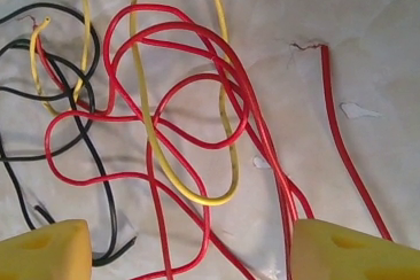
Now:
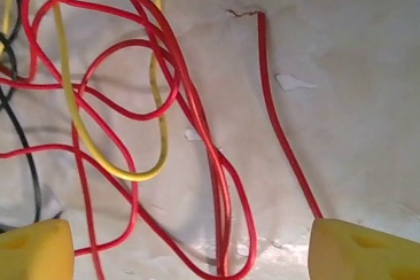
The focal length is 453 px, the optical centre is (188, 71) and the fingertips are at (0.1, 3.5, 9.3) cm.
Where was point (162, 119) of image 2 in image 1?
[232, 148]
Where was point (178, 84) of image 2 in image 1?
[247, 114]
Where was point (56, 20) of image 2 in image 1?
[135, 57]
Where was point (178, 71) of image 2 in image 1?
[247, 102]
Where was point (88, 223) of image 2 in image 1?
[163, 248]
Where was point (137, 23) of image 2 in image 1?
[206, 58]
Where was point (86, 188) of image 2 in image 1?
[160, 214]
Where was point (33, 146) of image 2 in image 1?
[110, 174]
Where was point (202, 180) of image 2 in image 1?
[271, 207]
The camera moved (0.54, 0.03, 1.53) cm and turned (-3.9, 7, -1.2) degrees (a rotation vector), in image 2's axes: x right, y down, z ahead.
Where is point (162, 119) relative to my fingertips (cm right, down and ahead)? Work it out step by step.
Same point in image 1: (232, 148)
Lens distortion: small
With the camera's turn undone = (232, 148) rotated by (3.9, -7, 1.2) degrees = (175, 117)
Disparity in x = 175 - 162 = 13 px
Pixels from centre = 175 - 188 = -13 px
Depth = (focal length · move right - pixels from centre · move ahead) / disparity = (453 · 0.54 - (-13) · 1.53) / 13 = (244.62 - (-19.89)) / 13 = 264.51 / 13 = 20.3 cm
Right of the camera = (x - centre x) · depth / focal length = (162 - 188) · 20.3 / 453 = -1.2 cm
Down from the camera = (y - centre y) · depth / focal length = (119 - 71) · 20.3 / 453 = 2.2 cm
From the fingertips = (right, down, depth) - fingertips = (-1.2, 2.2, 20.3) - (0.1, 3.5, 9.3) = (-1.3, -1.3, 11.0) cm
Is that point where the fingertips would close? no
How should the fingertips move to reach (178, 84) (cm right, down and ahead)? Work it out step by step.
Same point in image 1: (247, 114)
Lens distortion: small
With the camera's turn undone = (247, 114) rotated by (3.9, -7, 1.2) degrees = (191, 83)
Disparity in x = 191 - 178 = 13 px
Pixels from centre = 191 - 188 = 3 px
Depth = (focal length · move right - pixels from centre · move ahead) / disparity = (453 · 0.54 - 3 · 1.53) / 13 = (244.62 - 4.59) / 13 = 240.03 / 13 = 18.5 cm
Right of the camera = (x - centre x) · depth / focal length = (178 - 188) · 18.5 / 453 = -0.4 cm
Down from the camera = (y - centre y) · depth / focal length = (84 - 71) · 18.5 / 453 = 0.5 cm
From the fingertips = (right, down, depth) - fingertips = (-0.4, 0.5, 18.5) - (0.1, 3.5, 9.3) = (-0.5, -3.0, 9.2) cm
Is that point where the fingertips would close? no
